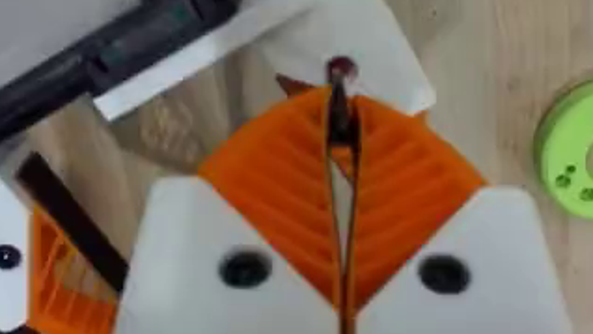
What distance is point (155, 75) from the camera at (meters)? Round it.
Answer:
Approximately 0.19 meters.
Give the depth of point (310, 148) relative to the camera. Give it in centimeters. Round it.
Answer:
Approximately 17 centimeters.
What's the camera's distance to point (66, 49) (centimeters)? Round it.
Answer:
Approximately 18 centimeters.
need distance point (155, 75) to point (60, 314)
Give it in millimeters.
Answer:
Approximately 110 millimeters.
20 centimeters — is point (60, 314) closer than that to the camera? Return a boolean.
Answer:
False
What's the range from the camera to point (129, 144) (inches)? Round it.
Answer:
Approximately 16 inches.
